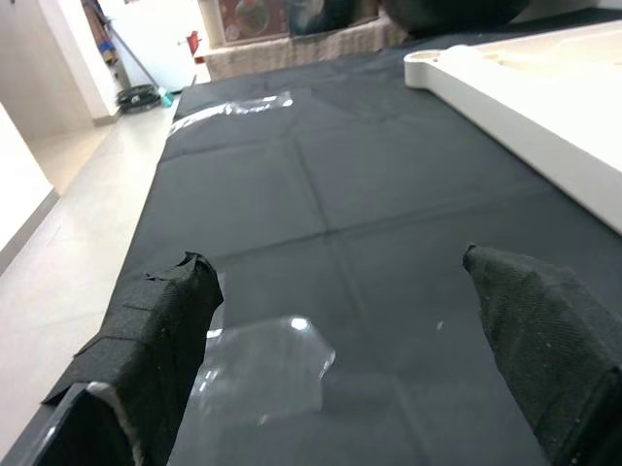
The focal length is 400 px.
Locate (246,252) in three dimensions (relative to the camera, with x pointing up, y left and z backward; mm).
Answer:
(-10, 50, -273)

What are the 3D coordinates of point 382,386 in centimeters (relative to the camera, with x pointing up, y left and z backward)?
(-6.6, -2.8, -17.7)

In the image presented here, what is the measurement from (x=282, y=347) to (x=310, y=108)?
1.225 feet

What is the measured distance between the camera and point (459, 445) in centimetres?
15.2

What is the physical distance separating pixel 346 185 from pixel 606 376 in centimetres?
27.9

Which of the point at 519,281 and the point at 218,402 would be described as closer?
the point at 519,281

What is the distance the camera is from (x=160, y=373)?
0.070 meters

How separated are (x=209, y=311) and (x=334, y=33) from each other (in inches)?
40.07

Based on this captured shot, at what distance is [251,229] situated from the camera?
0.973 feet

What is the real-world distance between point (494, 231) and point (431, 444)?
0.150 metres

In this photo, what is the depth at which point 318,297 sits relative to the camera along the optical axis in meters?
0.229

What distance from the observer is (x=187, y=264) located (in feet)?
0.301

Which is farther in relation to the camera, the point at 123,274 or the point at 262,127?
the point at 262,127

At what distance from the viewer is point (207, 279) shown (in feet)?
0.322

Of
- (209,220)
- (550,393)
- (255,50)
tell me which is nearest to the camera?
(550,393)

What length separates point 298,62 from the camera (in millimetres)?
989

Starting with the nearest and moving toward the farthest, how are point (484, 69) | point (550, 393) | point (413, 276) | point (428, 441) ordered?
point (550, 393) < point (428, 441) < point (413, 276) < point (484, 69)

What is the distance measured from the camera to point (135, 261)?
286mm

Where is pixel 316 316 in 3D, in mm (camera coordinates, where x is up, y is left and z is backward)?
(-42, 2, -217)

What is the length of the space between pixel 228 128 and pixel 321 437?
399 millimetres

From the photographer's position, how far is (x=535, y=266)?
8.1 centimetres

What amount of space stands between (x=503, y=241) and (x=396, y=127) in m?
0.210
